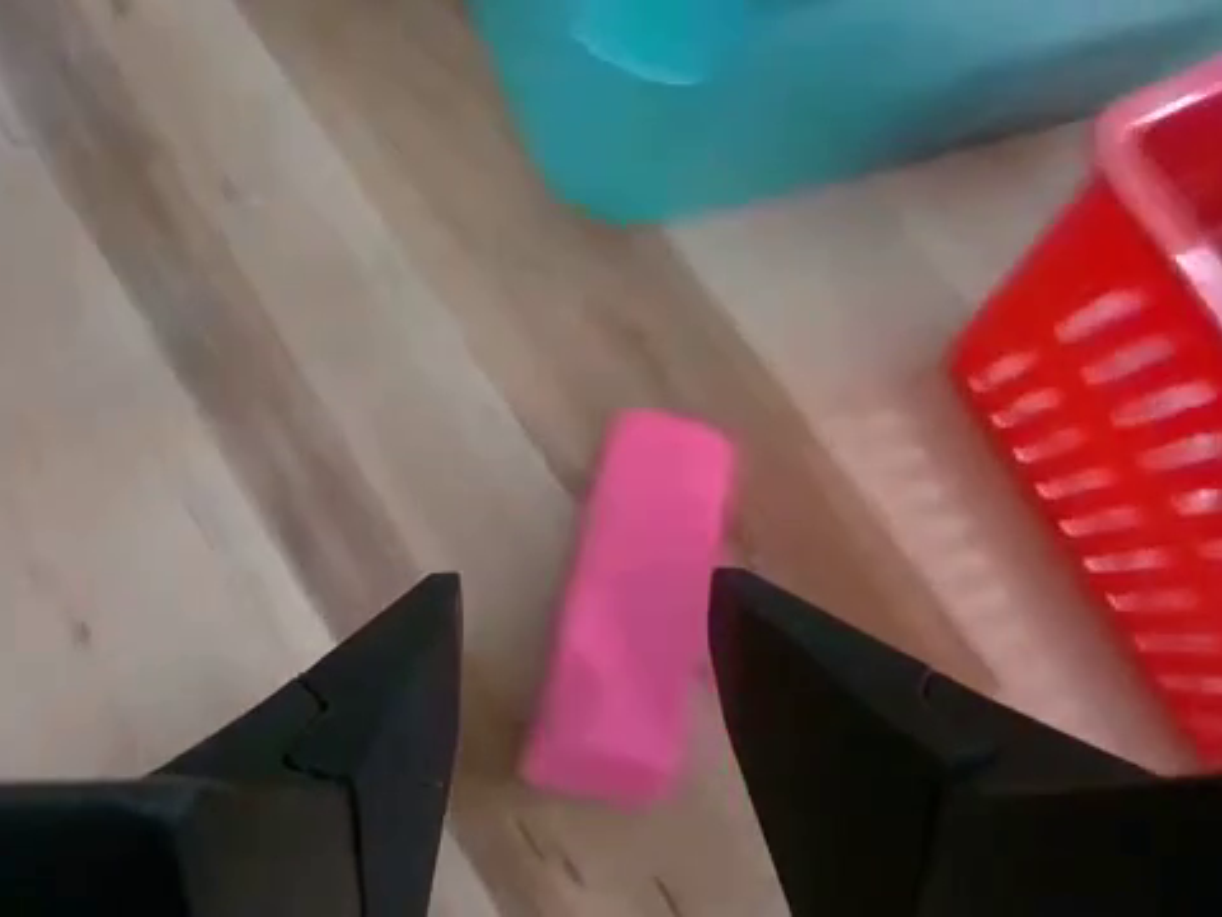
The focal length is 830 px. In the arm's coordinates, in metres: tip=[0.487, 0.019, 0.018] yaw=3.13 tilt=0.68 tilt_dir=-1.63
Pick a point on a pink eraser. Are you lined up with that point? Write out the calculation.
Pink eraser: at (632, 607)
Spot straight below the gripper: (589, 613)
Error right in the picture ≈ 0.007 m
Error up in the picture ≈ 0.001 m
Picture right, in the arm's axes = (cos(yaw), sin(yaw)) = (cos(3.13), sin(3.13)) = (-1.000, 0.012)
Picture up, in the arm's axes = (-sin(yaw), cos(yaw)) = (-0.012, -1.000)
Move = error right × picture right + error up × picture up = 0.007 × (-1.000, 0.012) + 0.001 × (-0.012, -1.000) = (-0.007, -0.001) m
New position = tip + move = (0.487, 0.019) + (-0.007, -0.001) = (0.480, 0.018) m
Distance to move = √((-0.007)² + (-0.001)²) = 0.007 m
Lined up (within 0.02 m)? 0.007 < 0.02, so yes
